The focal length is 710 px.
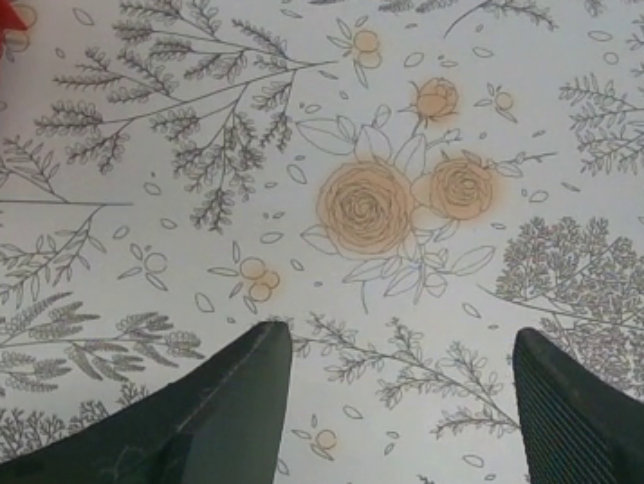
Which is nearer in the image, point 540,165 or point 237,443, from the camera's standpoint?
point 237,443

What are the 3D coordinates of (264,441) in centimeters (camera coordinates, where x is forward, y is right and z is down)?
(13.0, -1.0, 3.6)

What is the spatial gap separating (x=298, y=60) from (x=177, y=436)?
232 mm

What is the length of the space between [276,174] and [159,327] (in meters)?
0.075

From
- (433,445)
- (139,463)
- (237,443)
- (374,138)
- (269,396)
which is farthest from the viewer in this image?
(374,138)

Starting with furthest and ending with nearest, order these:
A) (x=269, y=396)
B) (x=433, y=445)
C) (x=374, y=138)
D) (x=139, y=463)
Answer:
1. (x=374, y=138)
2. (x=433, y=445)
3. (x=269, y=396)
4. (x=139, y=463)

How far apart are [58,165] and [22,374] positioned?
80 millimetres

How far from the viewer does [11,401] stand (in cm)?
27.1

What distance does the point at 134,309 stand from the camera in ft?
0.912

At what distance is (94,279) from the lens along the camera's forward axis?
0.917 ft

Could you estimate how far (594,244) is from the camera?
28.9cm

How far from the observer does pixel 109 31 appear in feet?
0.975

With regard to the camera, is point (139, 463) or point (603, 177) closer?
point (139, 463)

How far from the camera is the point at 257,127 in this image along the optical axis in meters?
0.292

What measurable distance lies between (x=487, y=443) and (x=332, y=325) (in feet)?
0.253

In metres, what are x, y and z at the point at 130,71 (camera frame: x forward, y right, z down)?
(0.295, -0.076, -0.068)

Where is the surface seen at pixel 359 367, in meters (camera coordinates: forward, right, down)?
(0.277, 0.015, 0.049)

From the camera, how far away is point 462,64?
0.301 metres

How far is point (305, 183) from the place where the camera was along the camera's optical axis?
28.9cm

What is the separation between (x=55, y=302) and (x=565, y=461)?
0.739 feet

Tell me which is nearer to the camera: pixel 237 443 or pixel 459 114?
pixel 237 443

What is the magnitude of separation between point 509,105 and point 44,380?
21.5cm

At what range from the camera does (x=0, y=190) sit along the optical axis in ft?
0.932
